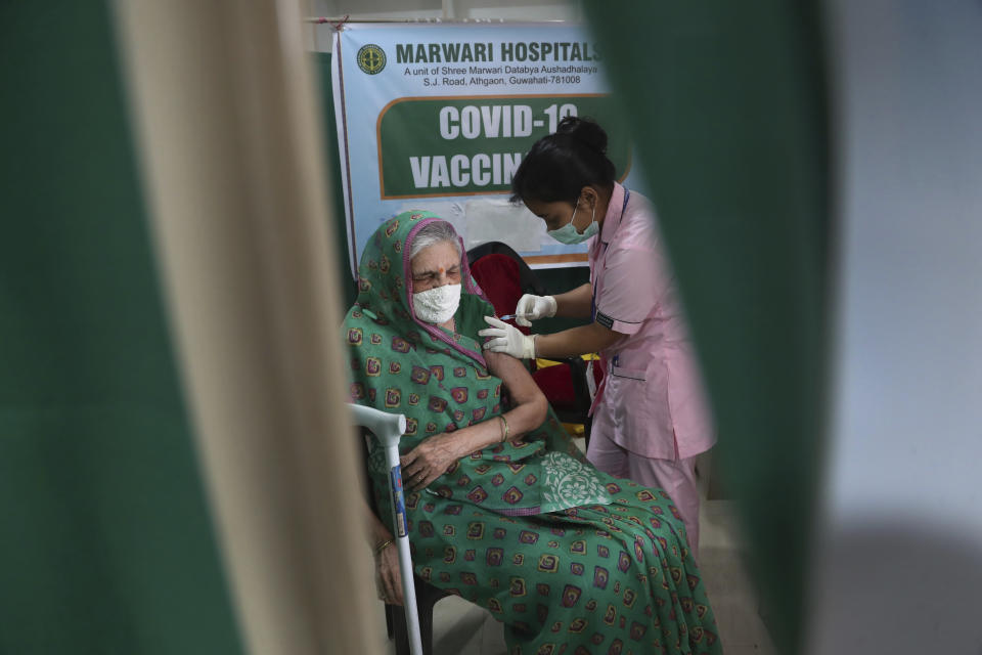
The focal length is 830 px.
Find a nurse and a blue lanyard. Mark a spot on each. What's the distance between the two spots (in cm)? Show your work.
Nurse: pixel (617, 316), depth ~ 177.8 cm
Blue lanyard: pixel (598, 257), depth ~ 186.2 cm
Offset across the image ~ 13.8 cm
Depth offset = 186.2 - 177.8 = 8.4 cm
Straight-line distance = sqrt(offset across the image**2 + depth offset**2) = sqrt(13.8**2 + 8.4**2) = 16.2 cm
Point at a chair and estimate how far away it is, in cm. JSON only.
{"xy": [504, 299], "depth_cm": 253.7}
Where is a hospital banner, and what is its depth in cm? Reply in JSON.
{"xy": [460, 124], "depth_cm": 294.2}
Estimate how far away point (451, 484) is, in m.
1.661
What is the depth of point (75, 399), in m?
0.737
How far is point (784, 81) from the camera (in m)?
0.693
